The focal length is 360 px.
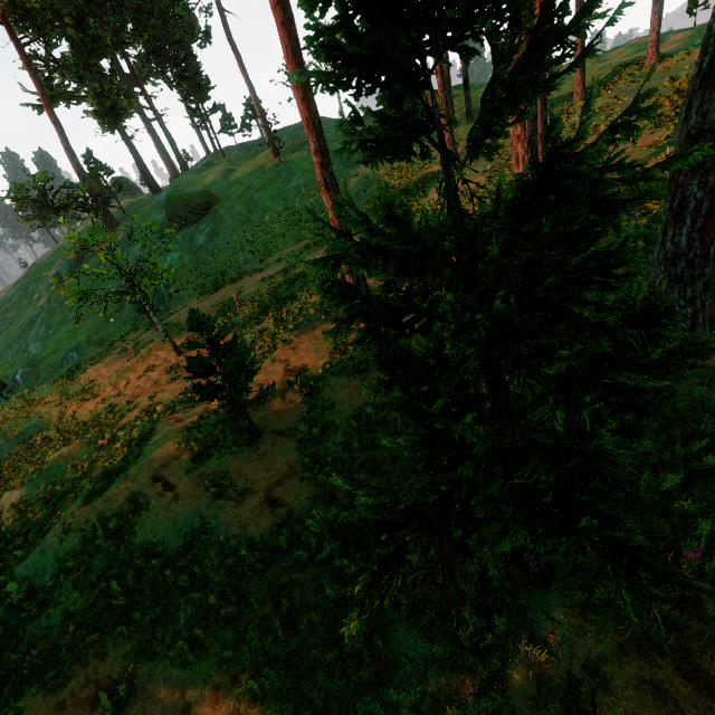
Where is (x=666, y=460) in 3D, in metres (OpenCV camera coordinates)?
(4.31, 1.44, 4.99)

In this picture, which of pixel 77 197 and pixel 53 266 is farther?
pixel 53 266

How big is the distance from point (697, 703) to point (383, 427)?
17.8 ft

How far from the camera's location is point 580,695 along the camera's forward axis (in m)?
3.68

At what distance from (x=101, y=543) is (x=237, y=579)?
417cm

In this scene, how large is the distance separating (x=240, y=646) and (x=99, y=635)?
3.57m

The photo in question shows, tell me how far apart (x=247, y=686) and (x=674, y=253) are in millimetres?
9594

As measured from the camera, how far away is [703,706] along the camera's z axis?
3.40 metres

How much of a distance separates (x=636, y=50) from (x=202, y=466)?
2200 inches

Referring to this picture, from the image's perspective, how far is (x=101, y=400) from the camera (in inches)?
750

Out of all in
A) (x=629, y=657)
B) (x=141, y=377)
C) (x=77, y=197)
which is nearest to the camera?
(x=629, y=657)

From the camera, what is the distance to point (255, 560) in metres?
6.64

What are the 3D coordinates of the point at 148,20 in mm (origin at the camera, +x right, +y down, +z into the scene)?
(-28308, -45519, 48312)

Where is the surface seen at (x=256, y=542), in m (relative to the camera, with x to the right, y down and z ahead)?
(-1.87, 3.42, 6.62)

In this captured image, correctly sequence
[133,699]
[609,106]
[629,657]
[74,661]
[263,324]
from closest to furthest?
[629,657] < [133,699] < [74,661] < [263,324] < [609,106]

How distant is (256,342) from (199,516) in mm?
8927

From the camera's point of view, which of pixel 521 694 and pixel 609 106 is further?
pixel 609 106

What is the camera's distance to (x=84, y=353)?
3275cm

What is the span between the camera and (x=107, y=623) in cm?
713

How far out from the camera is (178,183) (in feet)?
152

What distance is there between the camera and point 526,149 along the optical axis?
1114cm

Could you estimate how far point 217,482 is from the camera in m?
8.51

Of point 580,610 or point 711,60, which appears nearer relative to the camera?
point 580,610
